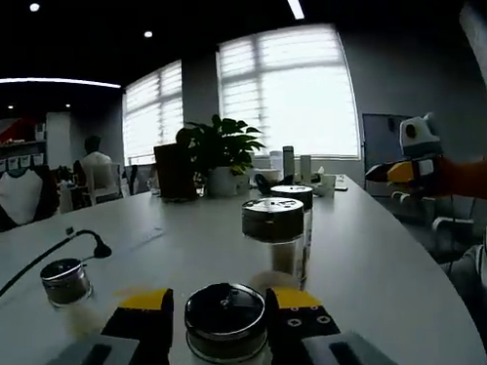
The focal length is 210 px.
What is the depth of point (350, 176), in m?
1.982
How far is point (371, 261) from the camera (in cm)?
25.5
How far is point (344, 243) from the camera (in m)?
0.337
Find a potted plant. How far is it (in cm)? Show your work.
Pixel: (220, 148)
Edges: (211, 125), (246, 188)
Span in pixels = √((246 − 211)² + (188 − 125)²) = 72 px
Actual span ≈ 32.6 cm
Depth = focal length × actual span / span in pixels = 210 × 32.6 / 72 = 95.1 cm
